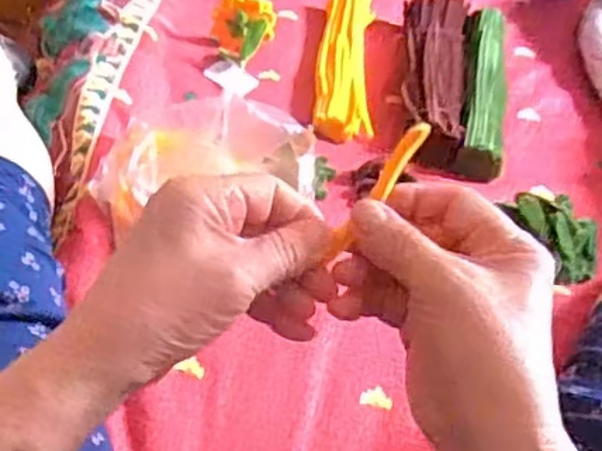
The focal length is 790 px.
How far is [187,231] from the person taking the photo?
1.037 feet

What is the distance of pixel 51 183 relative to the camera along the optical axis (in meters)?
0.751

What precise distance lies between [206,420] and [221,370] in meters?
0.053

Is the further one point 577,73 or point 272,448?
point 577,73

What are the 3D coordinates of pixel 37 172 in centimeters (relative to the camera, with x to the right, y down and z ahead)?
(-25.3, -5.2, 74.4)

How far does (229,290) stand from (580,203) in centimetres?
65.6

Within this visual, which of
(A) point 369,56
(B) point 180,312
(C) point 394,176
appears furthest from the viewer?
(A) point 369,56

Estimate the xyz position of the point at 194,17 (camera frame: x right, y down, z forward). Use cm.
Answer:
(-13.7, -26.3, 102.6)

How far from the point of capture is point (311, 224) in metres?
0.351

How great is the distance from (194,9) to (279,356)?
0.549 metres

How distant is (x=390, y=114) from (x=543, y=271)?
0.593m

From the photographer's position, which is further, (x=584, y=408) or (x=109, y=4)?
(x=109, y=4)

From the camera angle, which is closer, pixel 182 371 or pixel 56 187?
pixel 182 371

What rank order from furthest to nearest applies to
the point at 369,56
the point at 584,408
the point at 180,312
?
the point at 369,56 → the point at 584,408 → the point at 180,312

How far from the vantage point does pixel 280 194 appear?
353mm

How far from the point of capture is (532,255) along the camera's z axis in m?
0.333

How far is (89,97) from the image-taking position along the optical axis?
2.710 ft

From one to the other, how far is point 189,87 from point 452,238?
631 millimetres

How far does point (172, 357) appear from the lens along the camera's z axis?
30.7 cm

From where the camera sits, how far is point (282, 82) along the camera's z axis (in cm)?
96.6

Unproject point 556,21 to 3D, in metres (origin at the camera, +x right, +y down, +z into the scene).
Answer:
(0.344, -0.274, 1.152)

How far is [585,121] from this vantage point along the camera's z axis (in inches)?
38.81

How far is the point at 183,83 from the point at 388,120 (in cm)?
23.9
